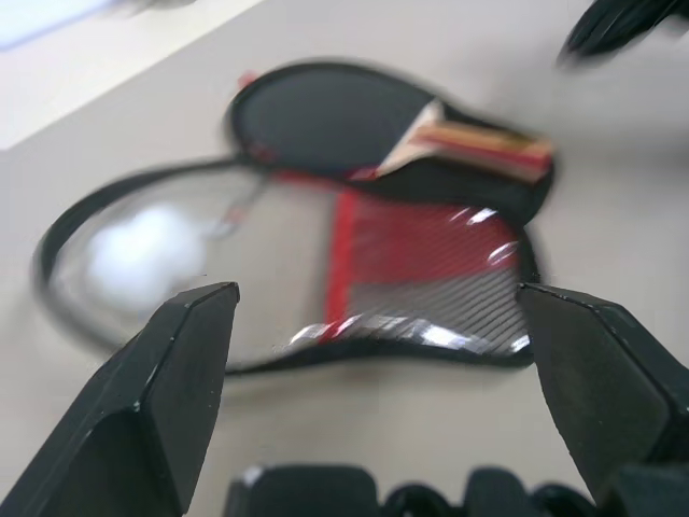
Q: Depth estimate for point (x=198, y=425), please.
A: Approximately 7.3 centimeters.
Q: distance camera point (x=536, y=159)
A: Approximately 30.0 centimeters.
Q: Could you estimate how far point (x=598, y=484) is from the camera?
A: Approximately 7.1 centimeters.
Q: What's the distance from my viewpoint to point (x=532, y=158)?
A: Approximately 30.0 centimeters.
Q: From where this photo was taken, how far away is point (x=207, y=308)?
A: Approximately 8.2 centimeters.
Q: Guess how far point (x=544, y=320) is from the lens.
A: Approximately 9.2 centimeters.
